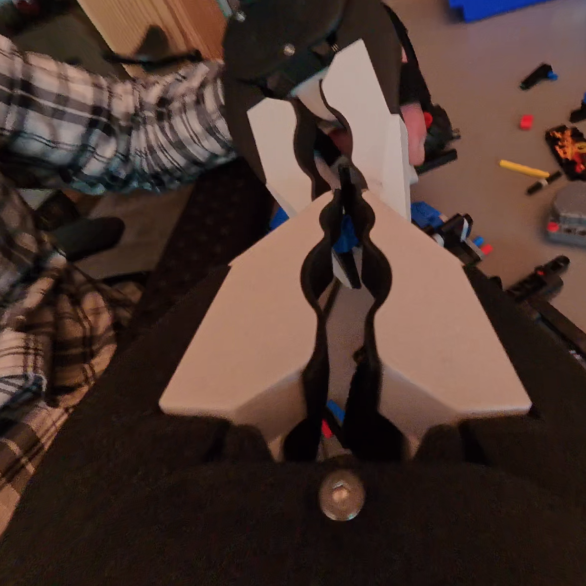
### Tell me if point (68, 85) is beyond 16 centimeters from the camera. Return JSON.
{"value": true}

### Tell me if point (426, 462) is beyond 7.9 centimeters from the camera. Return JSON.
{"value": false}

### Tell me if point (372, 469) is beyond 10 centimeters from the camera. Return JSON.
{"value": false}

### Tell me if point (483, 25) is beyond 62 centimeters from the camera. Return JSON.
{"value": false}

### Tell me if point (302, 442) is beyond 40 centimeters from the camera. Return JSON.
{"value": false}

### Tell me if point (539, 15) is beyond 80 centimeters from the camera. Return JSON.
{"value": false}

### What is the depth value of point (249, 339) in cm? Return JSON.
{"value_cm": 8.0}

